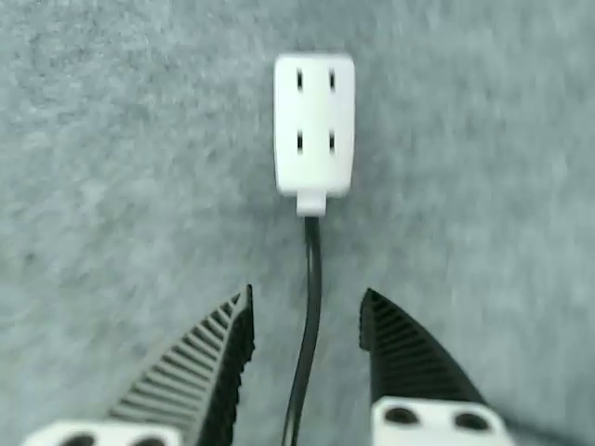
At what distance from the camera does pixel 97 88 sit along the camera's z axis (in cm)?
14.7

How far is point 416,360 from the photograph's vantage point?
91mm

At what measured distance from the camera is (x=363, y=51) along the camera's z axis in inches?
6.19

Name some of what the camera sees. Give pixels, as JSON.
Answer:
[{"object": "thin black cord", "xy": [309, 280]}, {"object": "socket block", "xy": [315, 125]}]

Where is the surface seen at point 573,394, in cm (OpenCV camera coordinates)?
(10.8, 6.6, 15.9)

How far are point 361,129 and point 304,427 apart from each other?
11.0 cm

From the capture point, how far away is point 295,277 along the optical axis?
0.152m

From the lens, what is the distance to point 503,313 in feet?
0.518

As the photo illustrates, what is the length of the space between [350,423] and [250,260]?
69 mm

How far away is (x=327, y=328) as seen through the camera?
153mm

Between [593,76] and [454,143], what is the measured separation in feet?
0.207

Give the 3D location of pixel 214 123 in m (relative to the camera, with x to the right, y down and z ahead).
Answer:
(-0.026, -0.034, 0.151)

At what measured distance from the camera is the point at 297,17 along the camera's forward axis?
0.154m

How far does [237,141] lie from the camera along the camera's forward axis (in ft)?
0.498

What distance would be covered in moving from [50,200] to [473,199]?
153 millimetres
